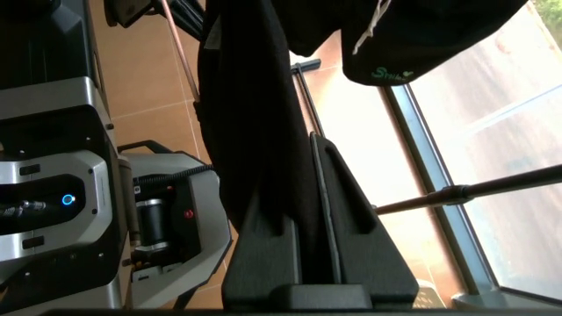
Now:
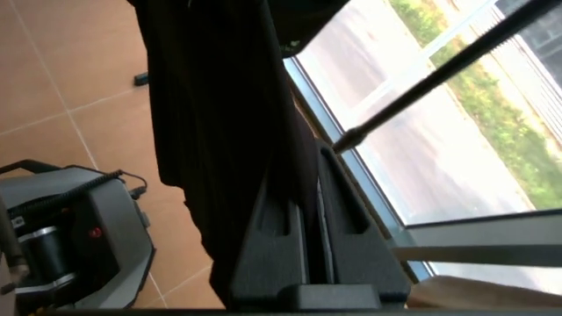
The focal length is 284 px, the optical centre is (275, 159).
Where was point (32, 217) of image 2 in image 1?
[147, 188]
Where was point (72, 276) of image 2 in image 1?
[165, 244]
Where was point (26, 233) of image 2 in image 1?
[141, 200]
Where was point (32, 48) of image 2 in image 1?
[170, 45]
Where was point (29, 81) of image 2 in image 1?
[163, 72]
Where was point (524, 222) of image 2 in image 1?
out of view
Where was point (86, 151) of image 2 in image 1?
[193, 140]
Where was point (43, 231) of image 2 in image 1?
[152, 201]
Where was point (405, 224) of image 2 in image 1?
[500, 284]
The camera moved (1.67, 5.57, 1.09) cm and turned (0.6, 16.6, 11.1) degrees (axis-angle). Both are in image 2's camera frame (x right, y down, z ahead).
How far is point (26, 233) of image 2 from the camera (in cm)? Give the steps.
Same point in image 1: (141, 200)
Lens distortion: small
With the camera's turn undone = (141, 200) rotated by (-0.6, -16.6, -11.1) degrees = (35, 251)
Disparity in y = 251 − 233 = 18 px
Pixels from centre = 251 − 159 = 92 px
Depth = (focal length × move down − pixels from centre × move ahead) ÷ disparity = (284 × 5.57 − 92 × 1.09) ÷ 18 = (1581.88 − 100.28) ÷ 18 = 1481.6 ÷ 18 = 82.3 cm
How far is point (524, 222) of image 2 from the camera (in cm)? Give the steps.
Same point in image 1: out of view, so can't triangulate
Depth ≈ 75.1 cm
